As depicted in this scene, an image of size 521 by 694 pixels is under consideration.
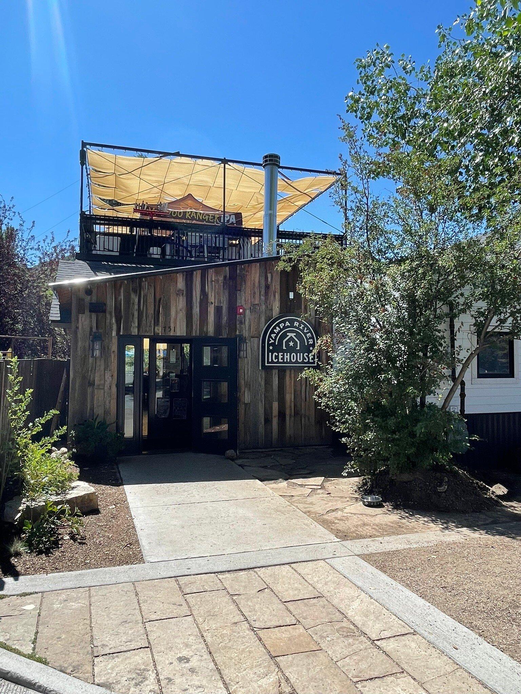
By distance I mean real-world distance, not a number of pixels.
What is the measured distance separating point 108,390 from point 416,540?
549 centimetres

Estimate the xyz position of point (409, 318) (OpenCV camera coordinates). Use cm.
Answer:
(184, -35, 621)

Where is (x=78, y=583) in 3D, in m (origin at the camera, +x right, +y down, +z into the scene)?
(-1.38, 1.79, 3.81)

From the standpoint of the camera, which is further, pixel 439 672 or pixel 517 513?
pixel 517 513

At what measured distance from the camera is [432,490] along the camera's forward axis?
6172 millimetres

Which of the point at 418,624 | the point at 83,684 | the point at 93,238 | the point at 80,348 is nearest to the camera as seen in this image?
the point at 83,684

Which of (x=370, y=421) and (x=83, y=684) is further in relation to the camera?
(x=370, y=421)

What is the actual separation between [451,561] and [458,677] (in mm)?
1726

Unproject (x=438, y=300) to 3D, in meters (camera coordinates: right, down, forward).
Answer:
(2.22, -0.58, 6.29)

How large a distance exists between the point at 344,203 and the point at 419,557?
4.53 metres

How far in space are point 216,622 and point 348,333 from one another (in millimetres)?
4076

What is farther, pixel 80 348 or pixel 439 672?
pixel 80 348

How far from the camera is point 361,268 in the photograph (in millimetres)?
6598

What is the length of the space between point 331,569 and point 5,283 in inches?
563

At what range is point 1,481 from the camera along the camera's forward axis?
16.1 ft

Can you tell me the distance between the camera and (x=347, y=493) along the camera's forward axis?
6605 millimetres

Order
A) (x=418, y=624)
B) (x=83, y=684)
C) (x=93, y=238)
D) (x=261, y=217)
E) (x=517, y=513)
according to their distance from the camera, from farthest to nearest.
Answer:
1. (x=261, y=217)
2. (x=93, y=238)
3. (x=517, y=513)
4. (x=418, y=624)
5. (x=83, y=684)

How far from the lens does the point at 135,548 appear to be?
452 cm

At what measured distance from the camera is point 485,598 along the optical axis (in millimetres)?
3641

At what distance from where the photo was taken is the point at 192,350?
902 cm

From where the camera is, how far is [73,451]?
7.72 m

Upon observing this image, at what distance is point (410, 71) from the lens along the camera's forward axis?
426 inches

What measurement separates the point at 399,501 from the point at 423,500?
292mm
